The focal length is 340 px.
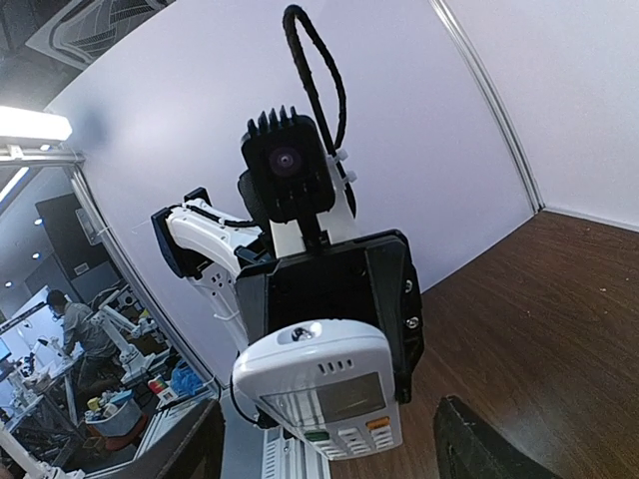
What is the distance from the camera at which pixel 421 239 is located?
820 mm

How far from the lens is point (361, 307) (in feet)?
0.591

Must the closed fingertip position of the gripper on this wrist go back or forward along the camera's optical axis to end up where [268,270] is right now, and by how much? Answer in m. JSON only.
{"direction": "forward", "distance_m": 0.098}

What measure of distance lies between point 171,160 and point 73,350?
316.9cm

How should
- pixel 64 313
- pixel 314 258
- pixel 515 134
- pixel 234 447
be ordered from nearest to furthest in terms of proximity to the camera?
1. pixel 314 258
2. pixel 234 447
3. pixel 515 134
4. pixel 64 313

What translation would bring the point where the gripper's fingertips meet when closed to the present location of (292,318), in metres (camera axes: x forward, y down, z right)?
(0.084, -0.011, -0.019)

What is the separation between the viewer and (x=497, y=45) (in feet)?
2.100

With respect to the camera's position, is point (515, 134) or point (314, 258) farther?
point (515, 134)

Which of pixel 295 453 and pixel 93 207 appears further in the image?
pixel 93 207

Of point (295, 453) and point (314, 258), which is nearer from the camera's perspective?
point (314, 258)

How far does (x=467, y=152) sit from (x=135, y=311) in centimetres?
135.0

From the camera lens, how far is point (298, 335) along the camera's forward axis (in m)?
0.087

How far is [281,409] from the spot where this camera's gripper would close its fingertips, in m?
0.015

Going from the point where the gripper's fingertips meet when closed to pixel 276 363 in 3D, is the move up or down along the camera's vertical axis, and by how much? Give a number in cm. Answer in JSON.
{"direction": "up", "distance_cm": 2.2}

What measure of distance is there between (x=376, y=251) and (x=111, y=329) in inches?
56.91

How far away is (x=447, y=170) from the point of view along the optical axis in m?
0.794

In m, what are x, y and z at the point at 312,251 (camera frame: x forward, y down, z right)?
(0.186, 0.008, -0.007)

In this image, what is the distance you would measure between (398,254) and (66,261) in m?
0.872

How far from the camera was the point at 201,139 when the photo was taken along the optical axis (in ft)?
2.369

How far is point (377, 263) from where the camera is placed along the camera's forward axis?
160 millimetres

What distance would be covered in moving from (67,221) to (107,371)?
113.38 inches

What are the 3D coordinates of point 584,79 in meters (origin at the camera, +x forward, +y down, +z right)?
(0.462, -0.300, 0.494)

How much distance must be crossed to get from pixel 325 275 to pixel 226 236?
0.710ft

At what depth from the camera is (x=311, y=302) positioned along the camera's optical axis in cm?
17.8

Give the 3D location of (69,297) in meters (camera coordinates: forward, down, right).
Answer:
(2.949, 0.664, -2.797)

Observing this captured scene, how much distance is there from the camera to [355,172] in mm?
772

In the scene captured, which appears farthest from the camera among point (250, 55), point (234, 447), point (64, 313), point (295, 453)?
point (64, 313)
